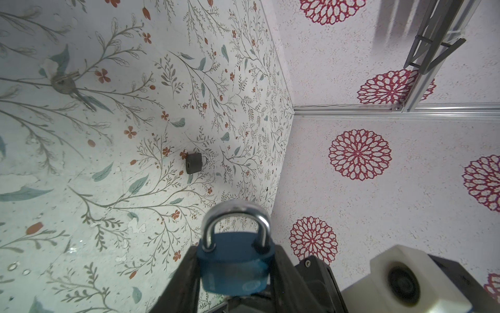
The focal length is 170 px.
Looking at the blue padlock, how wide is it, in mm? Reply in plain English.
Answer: Around 36 mm, I'd say.
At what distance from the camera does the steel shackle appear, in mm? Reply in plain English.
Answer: I'd say 75 mm.
